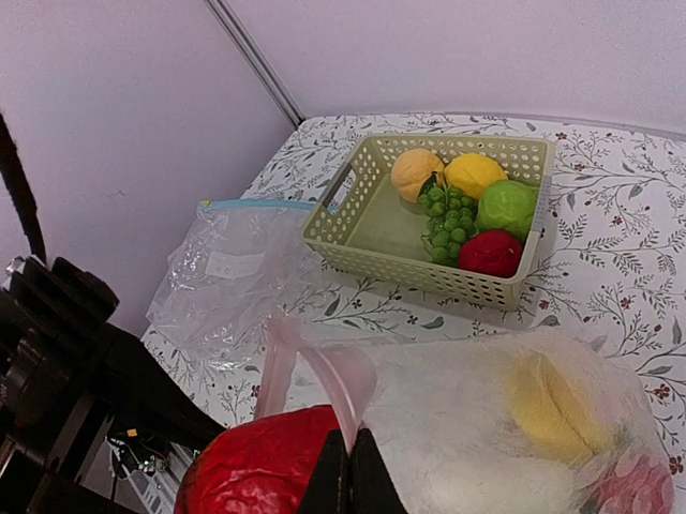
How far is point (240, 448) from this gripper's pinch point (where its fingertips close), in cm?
4.2

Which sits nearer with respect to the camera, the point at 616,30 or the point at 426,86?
the point at 616,30

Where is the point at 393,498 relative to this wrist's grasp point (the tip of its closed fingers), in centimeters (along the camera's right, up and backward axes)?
(0.8, 0.4, 3.2)

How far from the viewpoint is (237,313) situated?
463 mm

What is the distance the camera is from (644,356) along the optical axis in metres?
0.273

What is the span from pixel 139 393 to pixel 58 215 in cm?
61.4

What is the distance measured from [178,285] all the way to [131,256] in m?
0.216

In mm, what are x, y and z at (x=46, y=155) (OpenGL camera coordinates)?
(-536, 179, -487)

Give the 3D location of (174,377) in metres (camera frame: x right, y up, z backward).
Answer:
(-0.292, -0.209, -0.555)

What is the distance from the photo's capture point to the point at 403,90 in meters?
0.664

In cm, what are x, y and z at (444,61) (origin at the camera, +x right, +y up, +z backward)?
(17.2, 33.5, -55.7)

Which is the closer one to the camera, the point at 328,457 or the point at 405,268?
the point at 328,457

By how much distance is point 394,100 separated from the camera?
0.697m

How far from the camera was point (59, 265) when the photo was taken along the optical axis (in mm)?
65

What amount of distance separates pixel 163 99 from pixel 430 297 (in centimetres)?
64.4

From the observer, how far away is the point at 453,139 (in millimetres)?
465

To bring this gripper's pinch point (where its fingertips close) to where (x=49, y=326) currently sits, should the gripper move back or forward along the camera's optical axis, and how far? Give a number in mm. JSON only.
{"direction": "back", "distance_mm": 36}

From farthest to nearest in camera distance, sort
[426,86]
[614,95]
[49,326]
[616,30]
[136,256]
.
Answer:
[136,256] → [426,86] → [614,95] → [616,30] → [49,326]

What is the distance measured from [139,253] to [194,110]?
12.88 inches

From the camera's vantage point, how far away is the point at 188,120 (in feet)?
2.299

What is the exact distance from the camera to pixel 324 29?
0.620m

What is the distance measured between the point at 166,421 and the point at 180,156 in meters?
0.699

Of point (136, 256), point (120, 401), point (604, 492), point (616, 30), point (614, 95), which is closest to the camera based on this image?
point (120, 401)

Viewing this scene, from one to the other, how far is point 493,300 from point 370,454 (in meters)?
0.328

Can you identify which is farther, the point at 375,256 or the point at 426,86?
the point at 426,86

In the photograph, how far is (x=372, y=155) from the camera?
1.849ft

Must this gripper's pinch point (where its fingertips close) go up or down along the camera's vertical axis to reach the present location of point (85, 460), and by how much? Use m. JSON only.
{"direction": "down", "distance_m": 0.044}
